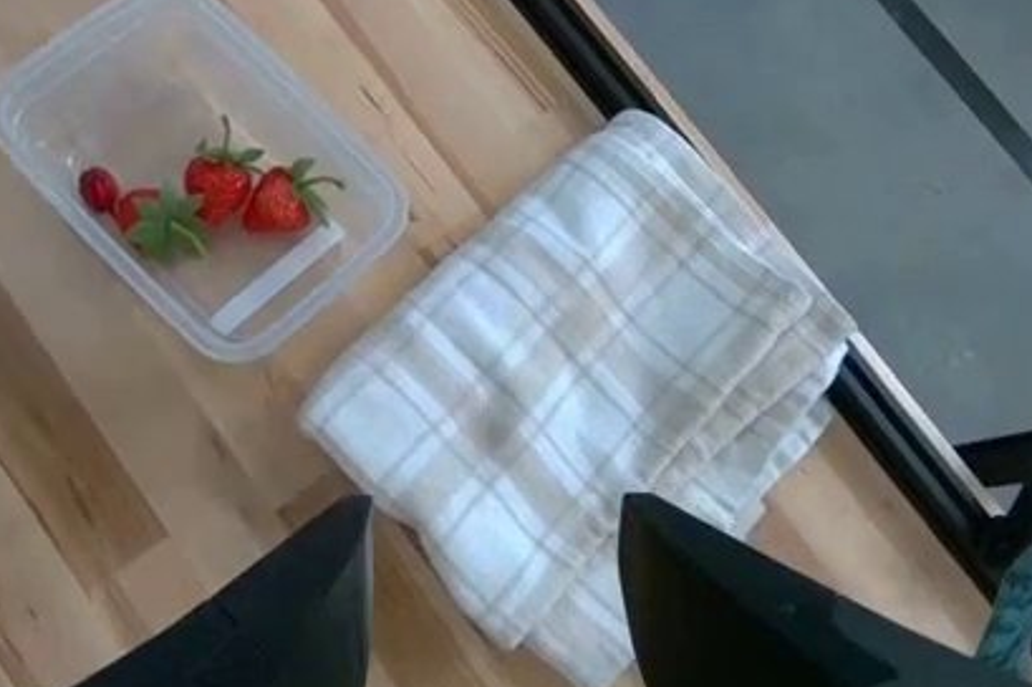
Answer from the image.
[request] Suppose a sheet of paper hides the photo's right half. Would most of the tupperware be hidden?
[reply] no
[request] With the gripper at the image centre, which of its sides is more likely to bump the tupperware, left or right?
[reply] left
